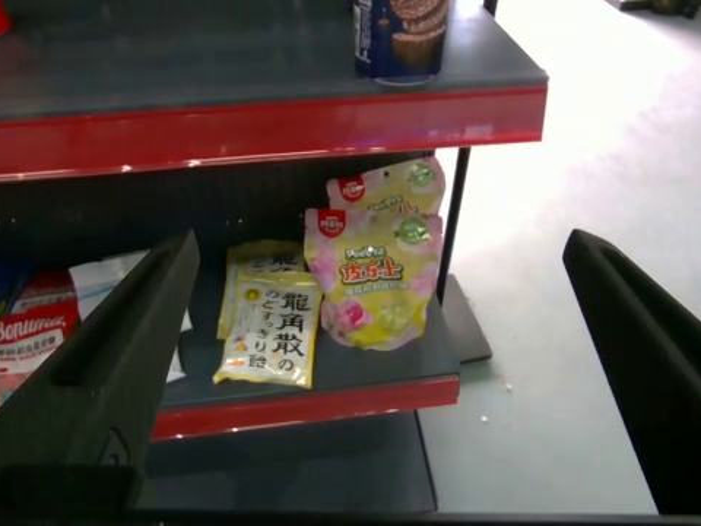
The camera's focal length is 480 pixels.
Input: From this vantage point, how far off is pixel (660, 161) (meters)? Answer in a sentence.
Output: It's roughly 2.07 metres from the lens.
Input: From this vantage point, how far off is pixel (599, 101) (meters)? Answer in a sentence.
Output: It's roughly 2.41 metres from the lens.
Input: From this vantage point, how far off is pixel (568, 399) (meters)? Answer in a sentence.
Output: It's roughly 1.28 metres from the lens.
